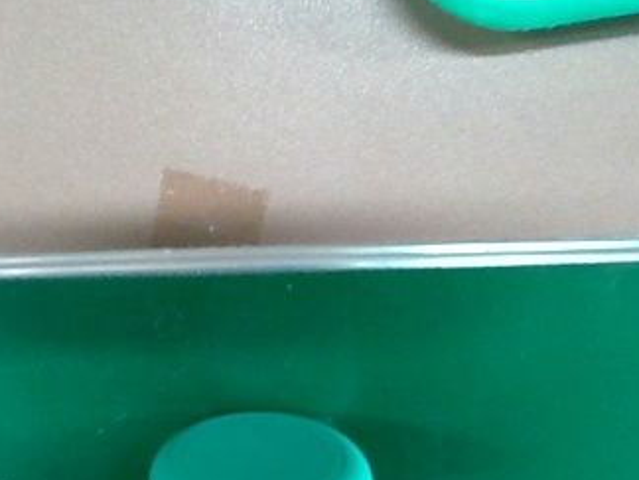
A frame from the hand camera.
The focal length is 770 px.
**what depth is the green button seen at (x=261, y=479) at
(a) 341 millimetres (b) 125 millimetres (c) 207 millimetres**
(b) 125 millimetres

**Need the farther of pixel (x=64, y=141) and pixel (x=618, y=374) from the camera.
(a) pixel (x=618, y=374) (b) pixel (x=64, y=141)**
(b) pixel (x=64, y=141)

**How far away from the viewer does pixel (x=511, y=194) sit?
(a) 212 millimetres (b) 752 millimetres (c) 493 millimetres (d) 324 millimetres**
(a) 212 millimetres

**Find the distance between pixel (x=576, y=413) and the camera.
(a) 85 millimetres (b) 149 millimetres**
(b) 149 millimetres

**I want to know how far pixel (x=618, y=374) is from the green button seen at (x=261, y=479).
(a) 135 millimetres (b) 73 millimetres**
(b) 73 millimetres

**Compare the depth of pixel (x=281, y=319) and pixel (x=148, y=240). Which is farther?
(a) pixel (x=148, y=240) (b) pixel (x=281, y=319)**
(a) pixel (x=148, y=240)

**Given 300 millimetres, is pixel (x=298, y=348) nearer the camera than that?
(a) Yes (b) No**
(a) Yes

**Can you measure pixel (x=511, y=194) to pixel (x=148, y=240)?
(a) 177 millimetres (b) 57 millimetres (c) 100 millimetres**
(c) 100 millimetres

